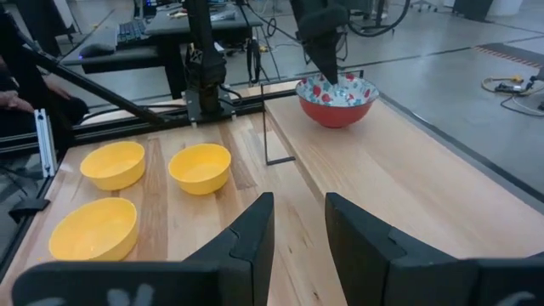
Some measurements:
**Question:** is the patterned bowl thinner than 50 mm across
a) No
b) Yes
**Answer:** a) No

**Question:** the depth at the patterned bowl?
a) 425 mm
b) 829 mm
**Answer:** a) 425 mm

